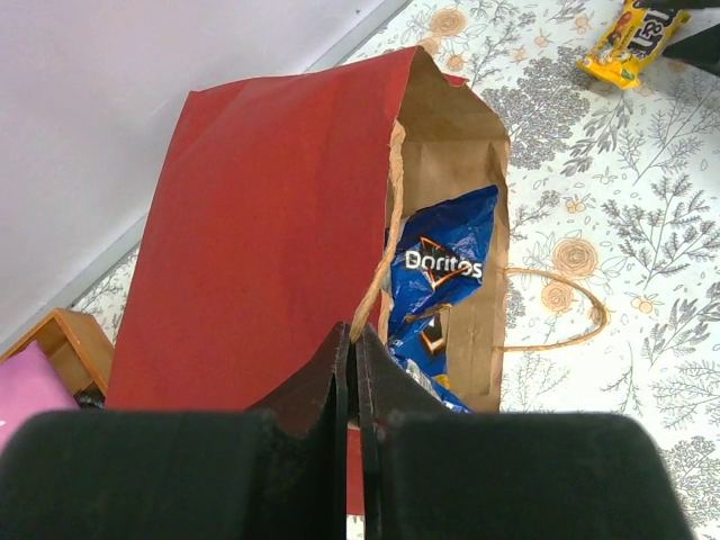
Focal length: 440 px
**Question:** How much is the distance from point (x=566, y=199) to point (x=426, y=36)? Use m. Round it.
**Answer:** Approximately 0.25m

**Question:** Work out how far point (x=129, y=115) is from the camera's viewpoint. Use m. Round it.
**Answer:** Approximately 0.41m

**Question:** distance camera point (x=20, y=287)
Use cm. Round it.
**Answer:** Approximately 45cm

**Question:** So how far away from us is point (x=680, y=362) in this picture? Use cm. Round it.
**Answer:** Approximately 37cm

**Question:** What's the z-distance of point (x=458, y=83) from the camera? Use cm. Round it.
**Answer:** Approximately 28cm

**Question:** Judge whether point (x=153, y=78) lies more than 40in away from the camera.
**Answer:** Nope

